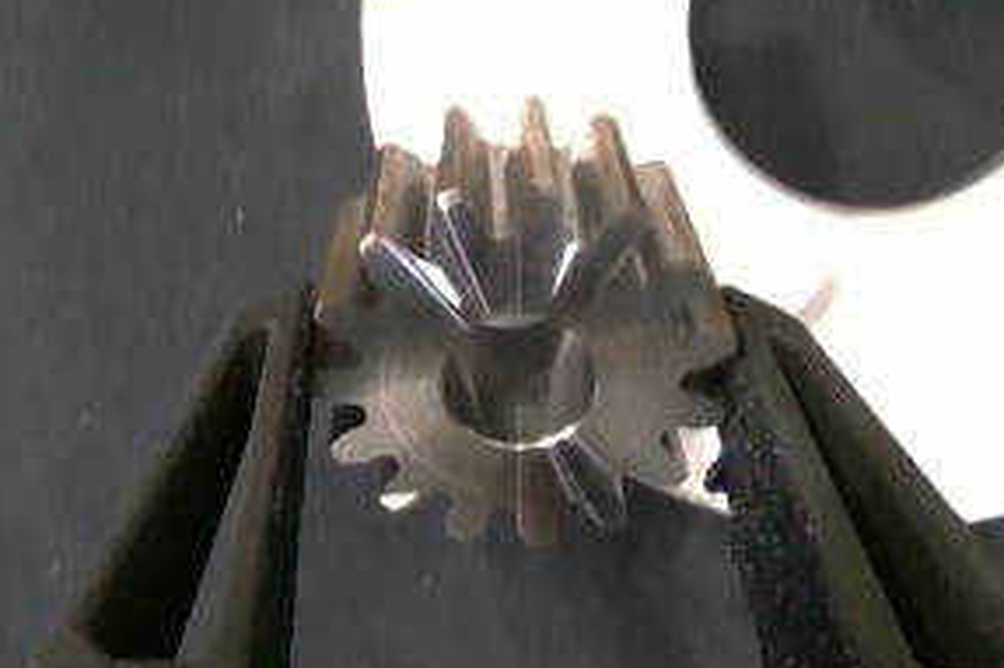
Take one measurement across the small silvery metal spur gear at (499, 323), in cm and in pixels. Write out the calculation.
Actual size ≈ 4.0 cm
Endpoints: (320, 323), (729, 323)
Size in pixels = 729 - 320 = 409 px
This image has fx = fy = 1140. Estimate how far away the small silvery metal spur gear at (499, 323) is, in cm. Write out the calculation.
Depth = focal length * actual size / size in pixels = 1140 * 4.0 / 409 = 11.1 cm
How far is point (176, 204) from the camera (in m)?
0.17
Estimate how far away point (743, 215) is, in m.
0.15
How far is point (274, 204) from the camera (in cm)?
16.8
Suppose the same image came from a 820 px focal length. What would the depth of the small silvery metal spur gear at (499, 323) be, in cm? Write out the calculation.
Depth = focal length * actual size / size in pixels = 820 * 4.0 / 409 = 8.0 cm
